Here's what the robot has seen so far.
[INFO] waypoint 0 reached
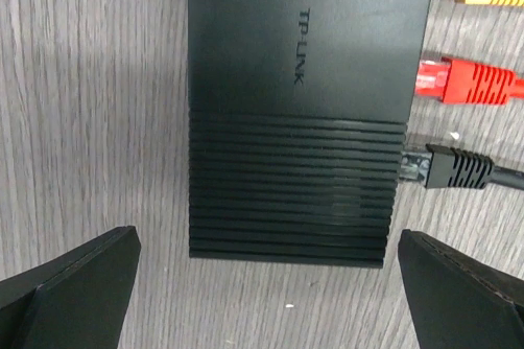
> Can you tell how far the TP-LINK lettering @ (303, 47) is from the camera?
12 cm
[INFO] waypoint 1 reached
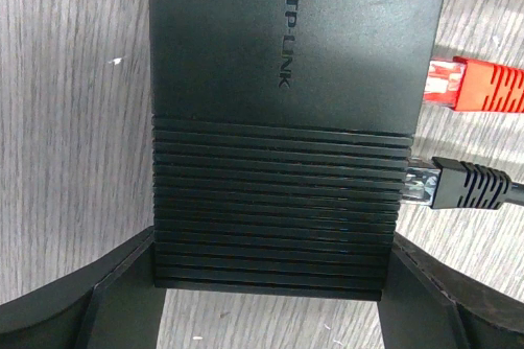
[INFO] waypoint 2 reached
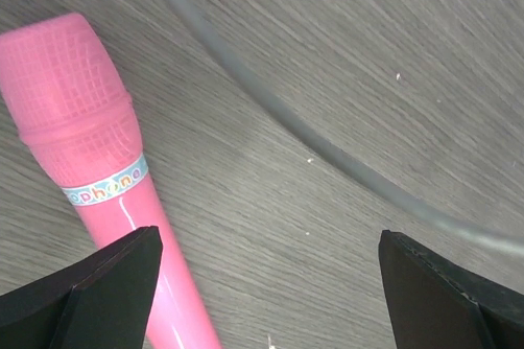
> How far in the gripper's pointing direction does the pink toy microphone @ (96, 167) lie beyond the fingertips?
3 cm
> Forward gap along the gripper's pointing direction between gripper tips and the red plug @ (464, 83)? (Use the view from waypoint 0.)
3 cm
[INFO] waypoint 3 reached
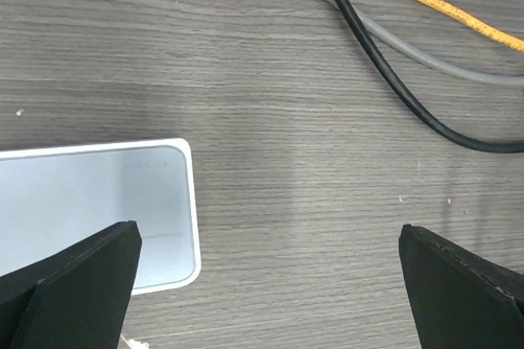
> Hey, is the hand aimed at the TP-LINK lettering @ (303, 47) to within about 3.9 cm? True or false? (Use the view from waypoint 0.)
False
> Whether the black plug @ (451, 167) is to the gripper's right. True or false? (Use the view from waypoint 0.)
True
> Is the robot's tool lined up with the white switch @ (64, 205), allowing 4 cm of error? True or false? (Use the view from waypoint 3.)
False
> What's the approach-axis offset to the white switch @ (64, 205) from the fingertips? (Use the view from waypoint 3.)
3 cm
